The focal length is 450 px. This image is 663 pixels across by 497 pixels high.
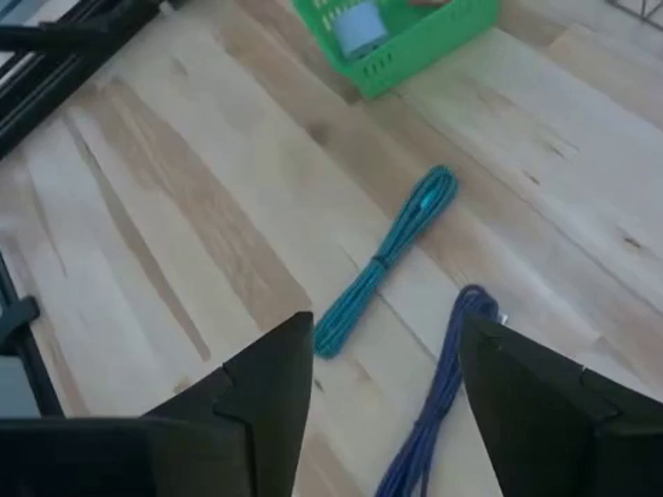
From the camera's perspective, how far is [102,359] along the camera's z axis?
39.8cm

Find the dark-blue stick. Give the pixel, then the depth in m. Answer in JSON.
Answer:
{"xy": [439, 387], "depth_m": 0.288}

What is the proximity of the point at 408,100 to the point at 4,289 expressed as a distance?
44.3cm

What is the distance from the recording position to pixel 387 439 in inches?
11.70

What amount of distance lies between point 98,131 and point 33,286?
177 mm

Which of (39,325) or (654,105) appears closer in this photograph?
(654,105)

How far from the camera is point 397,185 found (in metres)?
0.35

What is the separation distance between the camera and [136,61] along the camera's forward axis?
51.3 cm

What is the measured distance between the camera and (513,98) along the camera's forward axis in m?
0.34

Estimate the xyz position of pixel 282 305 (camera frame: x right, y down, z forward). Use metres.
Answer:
(-0.038, 0.045, 0.355)

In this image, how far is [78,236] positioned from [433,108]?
365 millimetres

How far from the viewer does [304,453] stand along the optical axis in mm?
313

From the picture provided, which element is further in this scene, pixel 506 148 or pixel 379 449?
pixel 506 148

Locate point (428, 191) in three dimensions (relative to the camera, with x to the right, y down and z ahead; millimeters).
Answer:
(73, -43, 331)

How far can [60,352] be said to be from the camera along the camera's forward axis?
416 millimetres

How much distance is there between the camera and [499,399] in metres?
0.08

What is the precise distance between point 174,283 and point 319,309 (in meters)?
0.14

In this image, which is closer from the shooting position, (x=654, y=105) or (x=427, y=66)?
(x=654, y=105)
